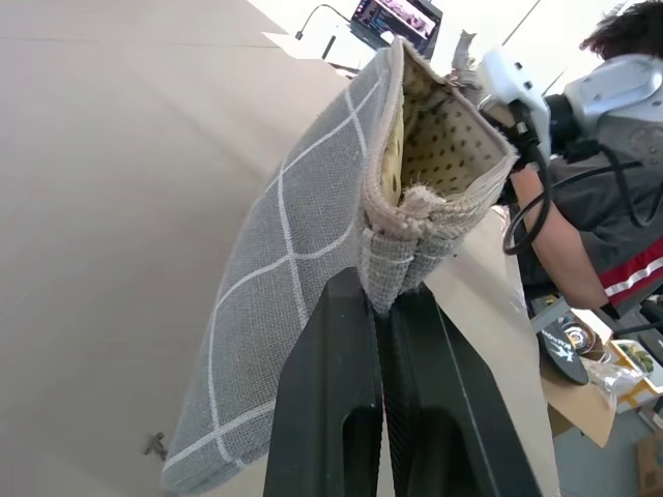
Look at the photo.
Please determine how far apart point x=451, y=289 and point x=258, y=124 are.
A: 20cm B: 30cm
A

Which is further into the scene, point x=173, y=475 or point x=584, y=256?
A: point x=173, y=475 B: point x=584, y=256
B

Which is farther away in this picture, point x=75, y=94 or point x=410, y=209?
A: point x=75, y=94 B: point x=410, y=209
A

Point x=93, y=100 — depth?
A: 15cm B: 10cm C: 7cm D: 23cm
D

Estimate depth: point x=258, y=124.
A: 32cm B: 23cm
A

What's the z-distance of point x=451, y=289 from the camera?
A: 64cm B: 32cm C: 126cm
B

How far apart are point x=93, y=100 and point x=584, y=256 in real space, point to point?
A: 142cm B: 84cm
B

